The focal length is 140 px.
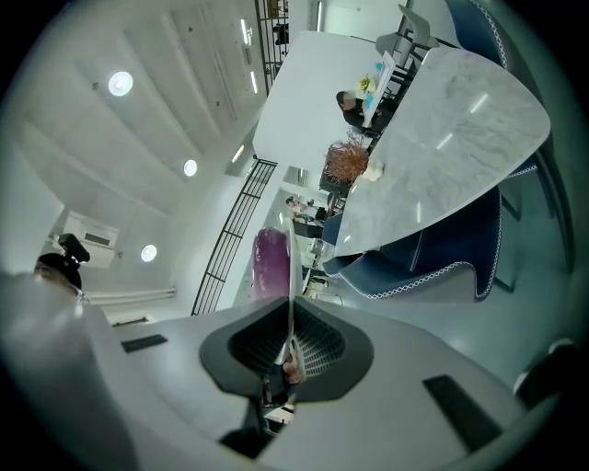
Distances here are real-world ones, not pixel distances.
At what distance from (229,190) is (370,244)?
17.088ft

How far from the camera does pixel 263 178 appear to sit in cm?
490.6

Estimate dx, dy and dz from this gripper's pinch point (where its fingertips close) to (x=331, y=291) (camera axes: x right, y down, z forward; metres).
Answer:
(0.891, 1.306, 2.860)

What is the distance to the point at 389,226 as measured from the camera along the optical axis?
0.40 metres

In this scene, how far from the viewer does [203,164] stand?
476.0 cm

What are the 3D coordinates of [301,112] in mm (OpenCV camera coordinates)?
(200, -2836, 2707)

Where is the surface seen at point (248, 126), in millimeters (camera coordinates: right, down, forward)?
(-1991, -4764, 5247)

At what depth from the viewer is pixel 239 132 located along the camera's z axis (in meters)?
5.15

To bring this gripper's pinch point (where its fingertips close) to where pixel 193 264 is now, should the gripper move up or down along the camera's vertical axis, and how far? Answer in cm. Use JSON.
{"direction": "down", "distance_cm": 107.6}

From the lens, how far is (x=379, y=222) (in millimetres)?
486

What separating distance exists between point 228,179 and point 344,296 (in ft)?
17.23

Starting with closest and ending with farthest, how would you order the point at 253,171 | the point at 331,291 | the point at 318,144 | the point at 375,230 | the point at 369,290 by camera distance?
the point at 369,290
the point at 375,230
the point at 331,291
the point at 318,144
the point at 253,171

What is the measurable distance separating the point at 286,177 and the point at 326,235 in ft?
13.33

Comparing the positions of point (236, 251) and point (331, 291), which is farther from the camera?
point (236, 251)

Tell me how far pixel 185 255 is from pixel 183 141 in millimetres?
4123

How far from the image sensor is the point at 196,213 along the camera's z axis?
14.604 ft

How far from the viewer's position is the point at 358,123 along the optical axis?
1437mm

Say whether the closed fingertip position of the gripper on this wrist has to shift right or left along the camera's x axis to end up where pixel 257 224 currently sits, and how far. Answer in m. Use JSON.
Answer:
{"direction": "left", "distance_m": 1.147}

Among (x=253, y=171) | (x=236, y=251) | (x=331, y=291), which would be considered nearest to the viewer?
(x=331, y=291)

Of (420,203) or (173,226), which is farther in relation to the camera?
(173,226)

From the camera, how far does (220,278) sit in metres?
4.10

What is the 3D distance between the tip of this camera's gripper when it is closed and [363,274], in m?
0.38

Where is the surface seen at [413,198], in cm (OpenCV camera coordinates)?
(33.5, -9.3, 30.9)

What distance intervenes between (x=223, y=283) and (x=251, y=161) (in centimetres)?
477.4

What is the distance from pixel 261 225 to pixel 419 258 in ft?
13.72

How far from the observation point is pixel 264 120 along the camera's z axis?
3.21 metres

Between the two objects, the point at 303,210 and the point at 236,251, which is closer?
the point at 303,210
